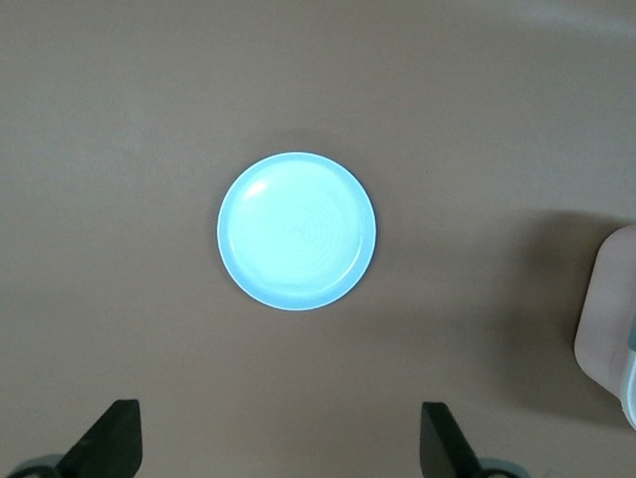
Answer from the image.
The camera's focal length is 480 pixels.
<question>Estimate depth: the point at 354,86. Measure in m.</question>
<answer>The point at 354,86 sits about 0.565 metres away.</answer>
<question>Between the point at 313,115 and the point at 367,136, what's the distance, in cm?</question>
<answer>approx 6.9 centimetres</answer>
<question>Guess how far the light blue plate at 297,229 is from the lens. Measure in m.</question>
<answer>0.571 metres, roughly.</answer>
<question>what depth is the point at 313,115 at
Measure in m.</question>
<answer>Its depth is about 0.566 metres.</answer>
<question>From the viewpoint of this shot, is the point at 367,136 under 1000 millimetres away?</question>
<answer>yes</answer>
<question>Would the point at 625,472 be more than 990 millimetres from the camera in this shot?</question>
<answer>no</answer>
